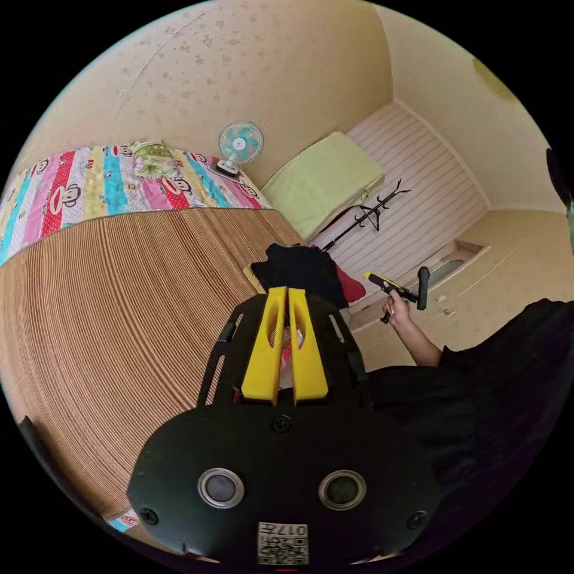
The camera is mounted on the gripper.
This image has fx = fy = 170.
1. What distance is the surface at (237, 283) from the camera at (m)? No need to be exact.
0.71 meters
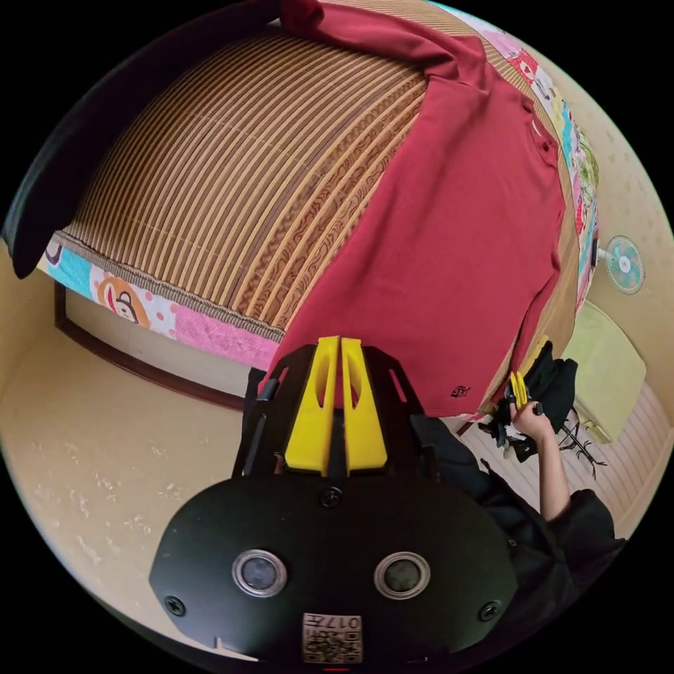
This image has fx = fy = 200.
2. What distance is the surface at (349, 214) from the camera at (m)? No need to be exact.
0.16 meters
